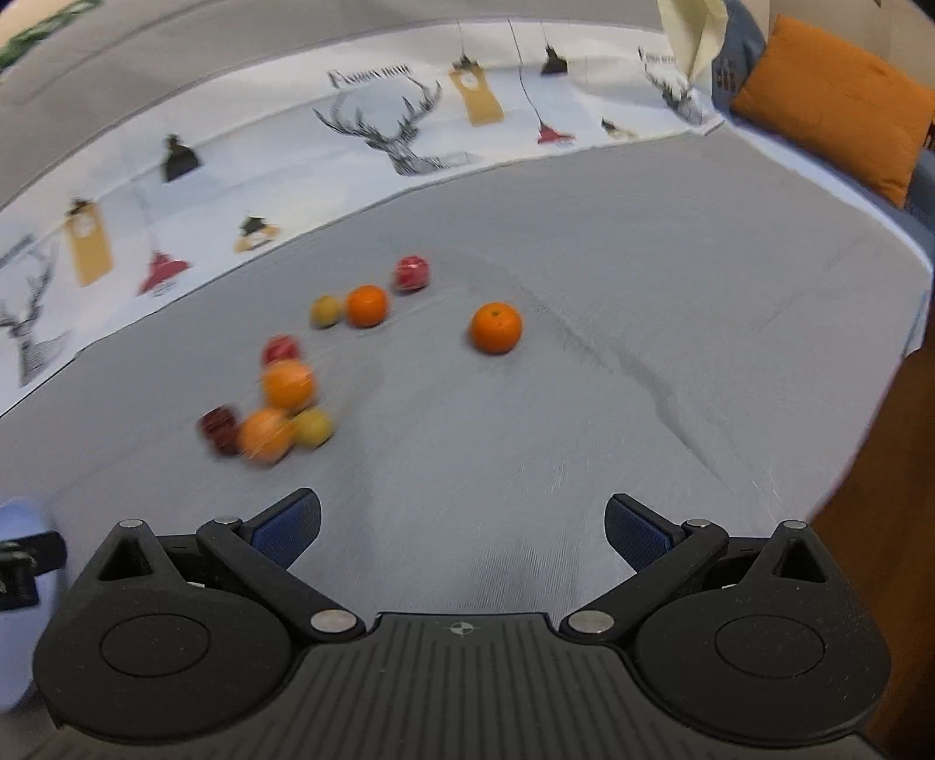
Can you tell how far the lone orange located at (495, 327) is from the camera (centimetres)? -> 30.0 cm
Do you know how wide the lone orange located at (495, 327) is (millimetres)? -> 36 mm
